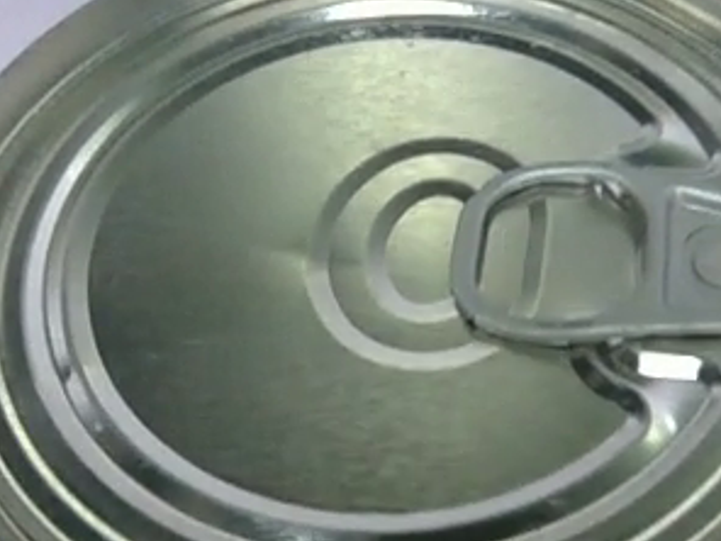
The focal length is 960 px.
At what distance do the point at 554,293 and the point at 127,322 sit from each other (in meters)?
0.037

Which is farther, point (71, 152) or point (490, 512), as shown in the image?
point (71, 152)

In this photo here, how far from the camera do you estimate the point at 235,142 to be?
0.310 feet

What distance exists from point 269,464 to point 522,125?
0.041 m

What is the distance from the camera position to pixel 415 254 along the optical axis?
0.086m

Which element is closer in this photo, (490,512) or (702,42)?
(490,512)

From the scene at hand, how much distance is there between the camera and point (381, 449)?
7.5 cm

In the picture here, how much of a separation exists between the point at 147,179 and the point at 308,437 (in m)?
0.032

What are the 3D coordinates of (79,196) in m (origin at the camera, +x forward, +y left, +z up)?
(0.092, 0.026, 0.007)

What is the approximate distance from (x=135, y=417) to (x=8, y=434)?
10mm

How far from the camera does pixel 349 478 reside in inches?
2.89

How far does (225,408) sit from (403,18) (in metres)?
0.048

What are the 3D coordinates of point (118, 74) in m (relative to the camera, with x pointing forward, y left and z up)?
(0.101, 0.024, 0.019)

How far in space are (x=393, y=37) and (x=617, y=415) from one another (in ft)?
0.156

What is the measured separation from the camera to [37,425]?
0.078 m

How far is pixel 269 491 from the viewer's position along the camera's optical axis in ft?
0.241

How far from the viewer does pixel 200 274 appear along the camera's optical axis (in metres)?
0.086

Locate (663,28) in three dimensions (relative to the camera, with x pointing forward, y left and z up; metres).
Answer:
(0.099, -0.031, 0.025)

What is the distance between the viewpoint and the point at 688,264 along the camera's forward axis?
8.1cm

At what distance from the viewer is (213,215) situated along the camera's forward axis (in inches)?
3.53

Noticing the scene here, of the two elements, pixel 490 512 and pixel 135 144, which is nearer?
pixel 490 512
